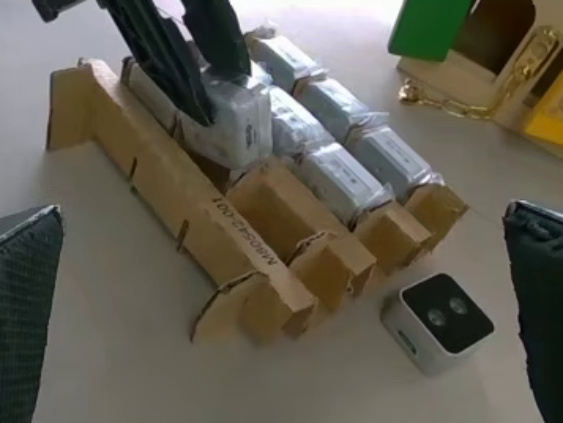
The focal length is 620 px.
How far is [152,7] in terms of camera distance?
0.275m

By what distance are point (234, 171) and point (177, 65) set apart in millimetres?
60

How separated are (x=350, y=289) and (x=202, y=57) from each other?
5.52 inches

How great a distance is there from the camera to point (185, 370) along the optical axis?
0.906 feet

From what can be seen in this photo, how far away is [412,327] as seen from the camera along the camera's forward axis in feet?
1.046

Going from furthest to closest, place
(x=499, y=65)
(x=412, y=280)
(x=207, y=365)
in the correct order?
(x=499, y=65), (x=412, y=280), (x=207, y=365)

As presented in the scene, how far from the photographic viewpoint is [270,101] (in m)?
0.312

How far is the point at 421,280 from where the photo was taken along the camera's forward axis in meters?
0.335

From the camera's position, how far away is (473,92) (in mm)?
479

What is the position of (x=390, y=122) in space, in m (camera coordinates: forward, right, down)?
(0.463, 0.079, -0.066)

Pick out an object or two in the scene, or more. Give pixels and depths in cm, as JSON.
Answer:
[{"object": "cardboard divider tray", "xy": [199, 217], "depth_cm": 29.7}]

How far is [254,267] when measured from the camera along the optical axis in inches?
11.09

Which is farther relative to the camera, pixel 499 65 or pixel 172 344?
pixel 499 65

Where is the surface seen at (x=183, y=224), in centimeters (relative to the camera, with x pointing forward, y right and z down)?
(30.9, -4.9, 0.7)

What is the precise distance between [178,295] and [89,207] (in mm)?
70

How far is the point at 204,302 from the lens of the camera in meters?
0.306

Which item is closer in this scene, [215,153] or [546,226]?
[546,226]

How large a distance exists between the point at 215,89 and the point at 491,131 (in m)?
0.273
